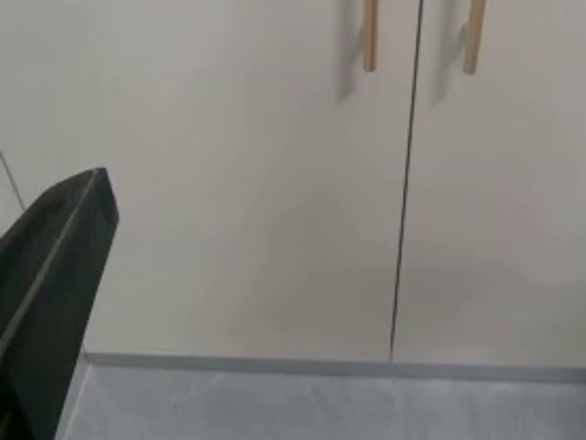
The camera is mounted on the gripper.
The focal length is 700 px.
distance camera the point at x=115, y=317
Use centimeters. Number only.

84.9

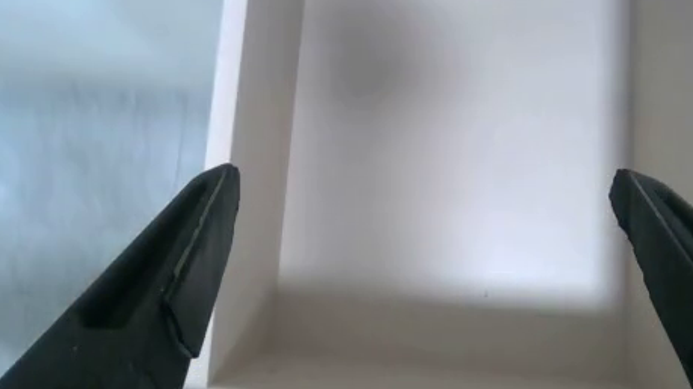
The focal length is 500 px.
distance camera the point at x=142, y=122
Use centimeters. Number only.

93.1

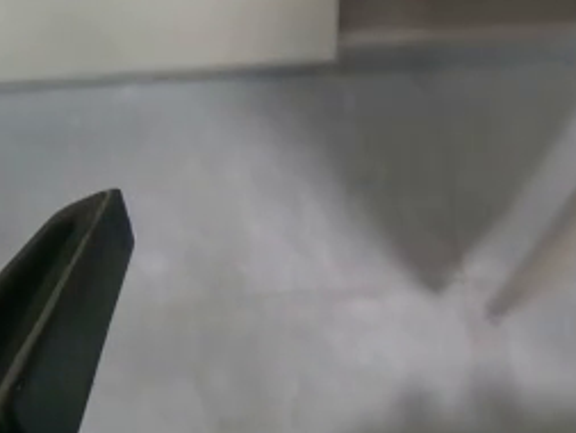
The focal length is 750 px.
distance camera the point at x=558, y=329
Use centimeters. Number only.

76.1

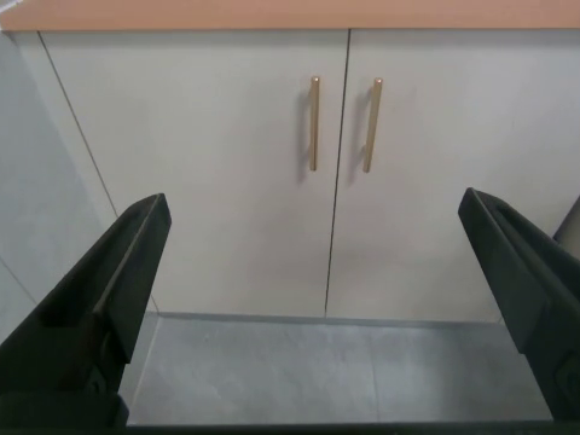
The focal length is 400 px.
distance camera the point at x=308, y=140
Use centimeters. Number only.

58.1

